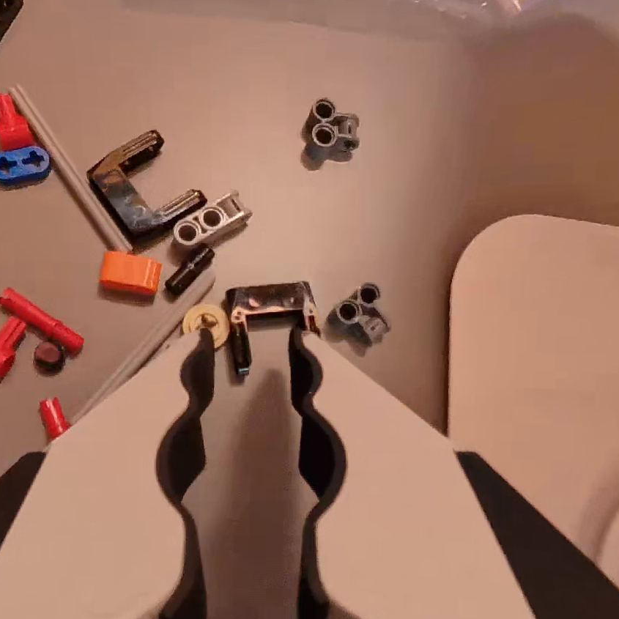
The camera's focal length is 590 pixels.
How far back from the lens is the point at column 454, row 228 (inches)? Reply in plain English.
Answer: The camera is 7.6 inches from the point at column 454, row 228.
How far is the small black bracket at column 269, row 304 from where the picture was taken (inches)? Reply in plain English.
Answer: The small black bracket at column 269, row 304 sits about 6.4 inches away.
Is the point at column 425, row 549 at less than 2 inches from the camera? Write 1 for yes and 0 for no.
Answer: 0
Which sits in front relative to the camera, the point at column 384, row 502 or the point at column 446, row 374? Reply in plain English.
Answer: The point at column 384, row 502 is nearer.
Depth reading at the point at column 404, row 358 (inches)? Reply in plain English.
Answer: 6.9 inches, roughly.
